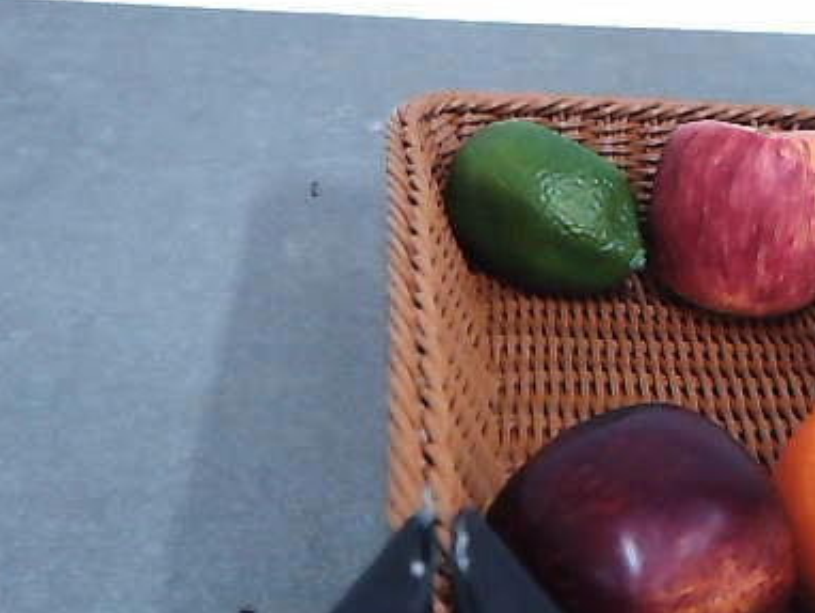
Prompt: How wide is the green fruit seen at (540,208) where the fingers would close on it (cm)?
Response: 5.6 cm.

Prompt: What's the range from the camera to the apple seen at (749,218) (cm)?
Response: 33.0 cm.

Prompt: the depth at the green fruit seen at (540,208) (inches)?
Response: 13.7 in.

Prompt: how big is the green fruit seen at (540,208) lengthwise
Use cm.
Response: 8.0 cm.

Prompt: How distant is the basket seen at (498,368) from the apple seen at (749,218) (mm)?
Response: 100 mm.

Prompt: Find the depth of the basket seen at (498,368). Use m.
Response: 0.336 m.

